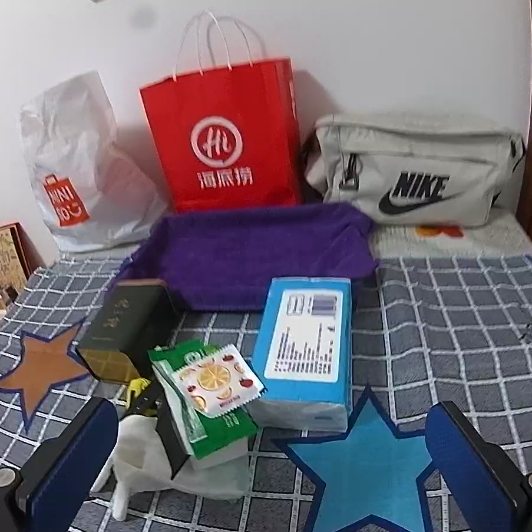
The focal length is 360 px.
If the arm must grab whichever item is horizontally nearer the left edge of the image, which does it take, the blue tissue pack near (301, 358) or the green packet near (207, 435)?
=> The green packet.
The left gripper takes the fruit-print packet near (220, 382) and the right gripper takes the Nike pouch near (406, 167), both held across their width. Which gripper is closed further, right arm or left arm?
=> Left arm.
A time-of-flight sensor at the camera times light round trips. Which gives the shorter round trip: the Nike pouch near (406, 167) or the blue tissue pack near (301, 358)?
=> The blue tissue pack.
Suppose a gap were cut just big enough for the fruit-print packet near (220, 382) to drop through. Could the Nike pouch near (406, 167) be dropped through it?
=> No.
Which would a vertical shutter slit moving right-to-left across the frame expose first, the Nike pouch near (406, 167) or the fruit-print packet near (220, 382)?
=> The Nike pouch.
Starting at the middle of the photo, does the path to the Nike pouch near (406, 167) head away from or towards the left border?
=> Away from.
